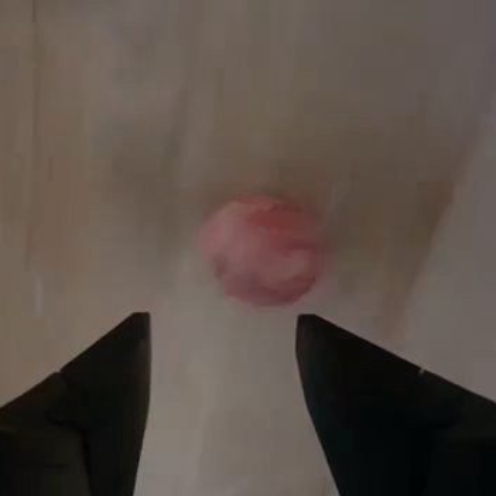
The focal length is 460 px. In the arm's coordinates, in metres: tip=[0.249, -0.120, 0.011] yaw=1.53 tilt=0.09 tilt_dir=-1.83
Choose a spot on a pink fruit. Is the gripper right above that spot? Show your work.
Pink fruit: pixel (262, 248)
Going straight down, the gripper lands at: (225, 294)
Offset right in the picture ~ 0.009 m
Offset up in the picture ~ 0.019 m
Picture right, in the arm's axes = (cos(yaw), sin(yaw)) = (cos(1.53), sin(1.53)) = (0.041, 0.999)
Picture up, in the arm's axes = (-sin(yaw), cos(yaw)) = (-0.999, 0.041)
Move = offset right * picture right + offset up * picture up = 0.009 * (0.041, 0.999) + 0.019 * (-0.999, 0.041) = (-0.019, 0.010) m
Target = tip + move = (0.249, -0.120) + (-0.019, 0.010) = (0.230, -0.110) m
Length of the move = sqrt((-0.019)**2 + 0.010**2) = 0.021 m
Lined up (within 0.02 m)? 0.021 >= 0.02, so no
